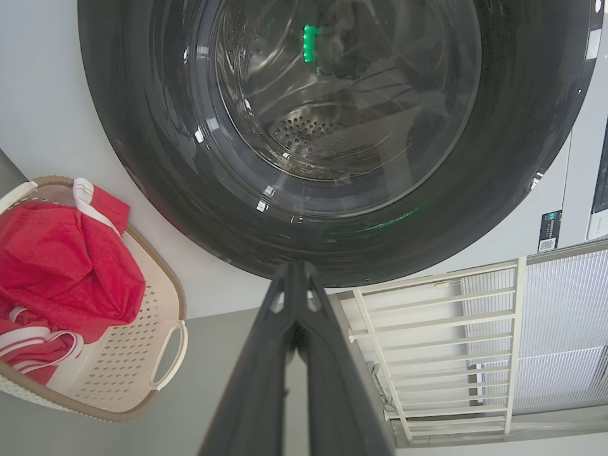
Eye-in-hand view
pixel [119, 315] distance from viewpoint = 0.451 m.
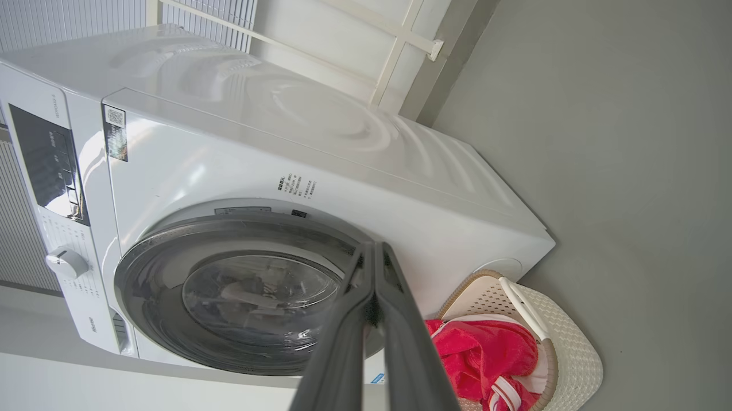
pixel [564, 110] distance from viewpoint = 0.575 m.
